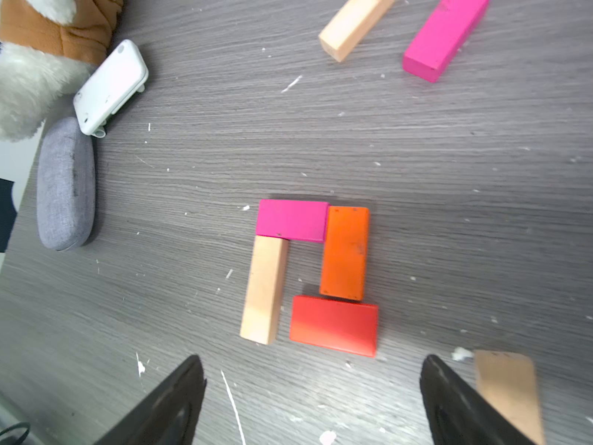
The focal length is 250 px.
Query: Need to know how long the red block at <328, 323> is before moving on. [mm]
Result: My estimate is 60 millimetres.
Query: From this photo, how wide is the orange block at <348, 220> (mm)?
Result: Around 30 millimetres across.
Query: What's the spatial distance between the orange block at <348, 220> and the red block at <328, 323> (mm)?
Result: It comes to 68 millimetres.
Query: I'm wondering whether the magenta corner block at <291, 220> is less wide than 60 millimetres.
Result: Yes
